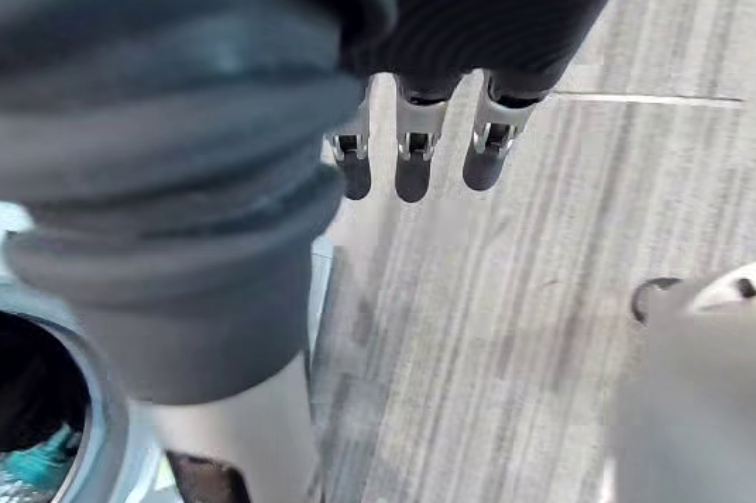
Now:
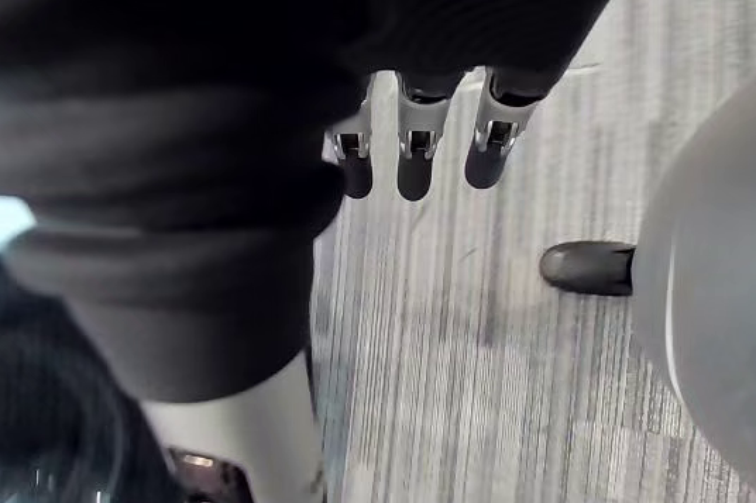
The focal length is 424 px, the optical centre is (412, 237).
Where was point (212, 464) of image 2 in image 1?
on the gripper
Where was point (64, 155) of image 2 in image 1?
on the gripper
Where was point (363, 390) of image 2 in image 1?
[397, 417]
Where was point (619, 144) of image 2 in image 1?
[754, 194]
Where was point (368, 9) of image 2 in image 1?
on the gripper
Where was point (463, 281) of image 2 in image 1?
[537, 313]
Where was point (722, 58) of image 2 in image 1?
out of view
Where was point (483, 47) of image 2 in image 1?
on the gripper
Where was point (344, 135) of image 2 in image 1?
on the gripper
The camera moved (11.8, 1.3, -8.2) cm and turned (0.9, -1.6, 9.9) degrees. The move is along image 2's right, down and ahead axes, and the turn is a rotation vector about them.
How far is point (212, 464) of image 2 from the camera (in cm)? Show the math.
Same point in image 1: it moves with the camera, so can't triangulate
Depth by eye ≈ 6.0 cm
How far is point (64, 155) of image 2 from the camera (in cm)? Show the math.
Same point in image 1: it moves with the camera, so can't triangulate
Depth by eye ≈ 4.1 cm
